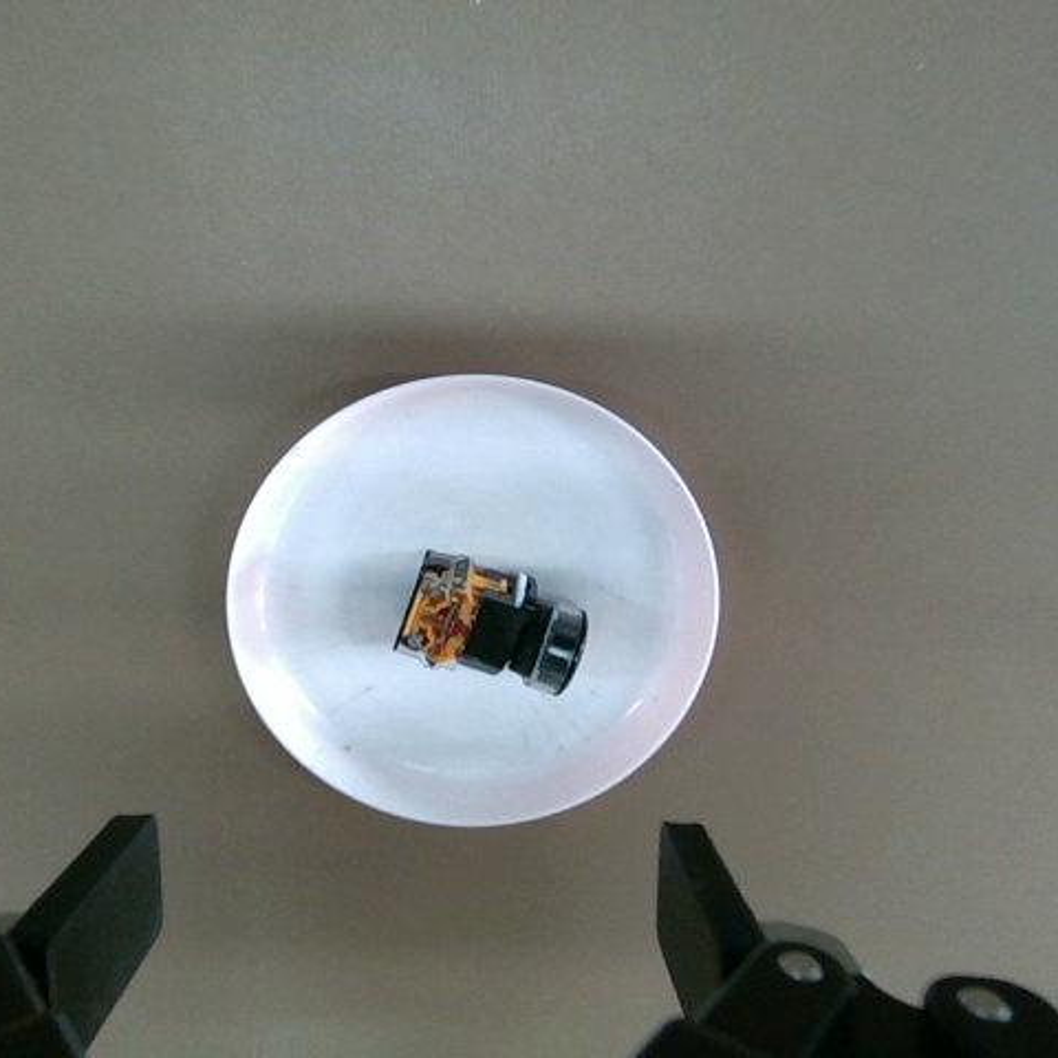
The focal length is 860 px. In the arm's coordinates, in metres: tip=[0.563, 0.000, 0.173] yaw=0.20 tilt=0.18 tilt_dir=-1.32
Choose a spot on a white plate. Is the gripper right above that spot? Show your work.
White plate: pixel (503, 472)
Where the gripper would land: (433, 572)
Offset right in the image ≈ 0.026 m
Offset up in the image ≈ 0.032 m
Image right, in the arm's axes = (cos(yaw), sin(yaw)) = (cos(0.20), sin(0.20)) = (0.980, 0.199)
Image up, in the arm's axes = (-sin(yaw), cos(yaw)) = (-0.199, 0.980)
Move = offset right × image right + offset up × image up = 0.026 × (0.980, 0.199) + 0.032 × (-0.199, 0.980) = (0.019, 0.037) m
Target = tip + move = (0.563, 0.000) + (0.019, 0.037) = (0.582, 0.037) m
Length of the move = √(0.019² + 0.037²) = 0.042 m
Lined up (within 0.02 m)? 0.042 ≥ 0.02, so no
